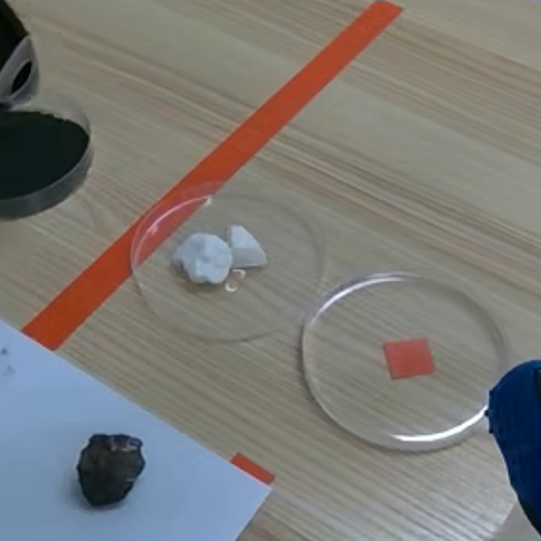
[request] Let's figure out how wide the dark brown mineral @ <112, 463> is. I need it in cm. Reply in plain English.
[reply] I'd say 2.5 centimeters.
[request] What's the range from the camera to the dark brown mineral @ <112, 463>? I need it in cm. Reply in plain English.
[reply] Close to 28.9 centimeters.
